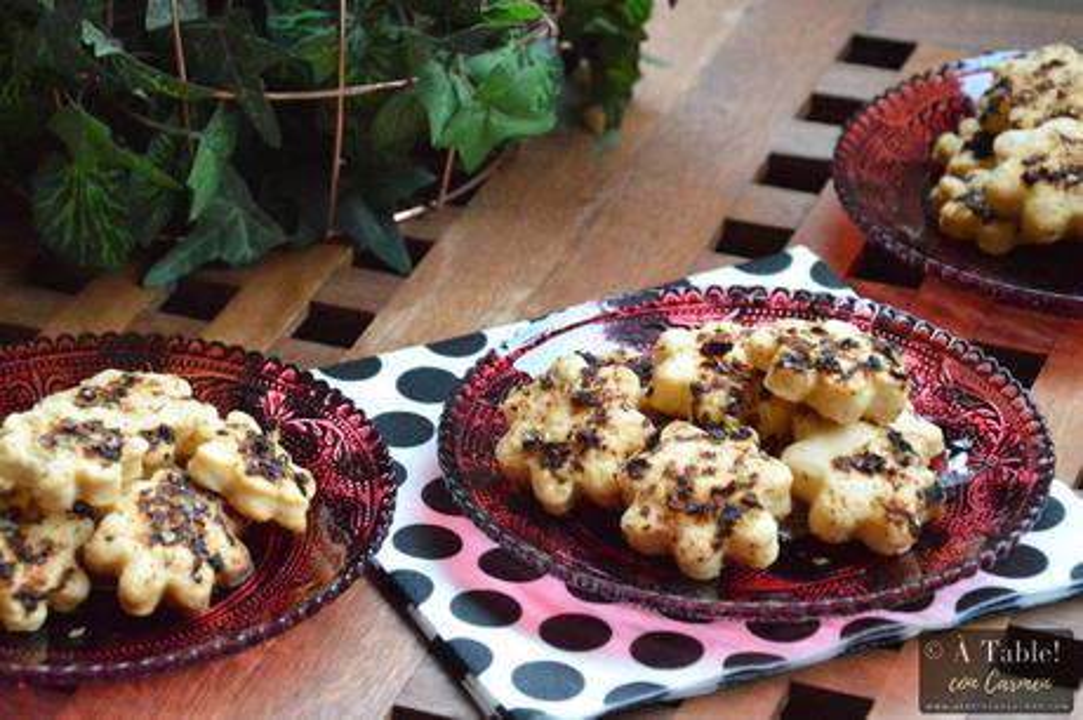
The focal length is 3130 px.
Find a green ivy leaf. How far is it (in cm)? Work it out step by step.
Pixel: (220, 234)
Edges: (144, 283), (262, 210)
Span in pixels = √((262 − 144)² + (283 − 210)²) = 139 px
True span ≈ 5.0 cm
Depth = focal length × true span / span in pixels = 3130 × 5.0 / 139 = 112.6 cm
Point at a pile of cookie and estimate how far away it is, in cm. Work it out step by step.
Pixel: (728, 438)
Edges: (502, 438), (940, 443)
Span in pixels = √((940 − 502)² + (443 − 438)²) = 438 px
True span ≈ 13.5 cm
Depth = focal length × true span / span in pixels = 3130 × 13.5 / 438 = 96.5 cm
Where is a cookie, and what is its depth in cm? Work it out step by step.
Pixel: (142, 412)
Edges: (45, 398), (213, 431)
Span in pixels = √((213 − 45)² + (431 − 398)²) = 171 px
True span ≈ 5.2 cm
Depth = focal length × true span / span in pixels = 3130 × 5.2 / 171 = 95.2 cm
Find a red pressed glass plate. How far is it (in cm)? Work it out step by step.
Pixel: (804, 565)
Edges: (441, 457), (1048, 476)
Span in pixels = √((1048 − 441)² + (476 − 457)²) = 607 px
True span ≈ 19.1 cm
Depth = focal length × true span / span in pixels = 3130 × 19.1 / 607 = 98.5 cm
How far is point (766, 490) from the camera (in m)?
0.945
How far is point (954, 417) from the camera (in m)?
1.022
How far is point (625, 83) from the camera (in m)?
1.243
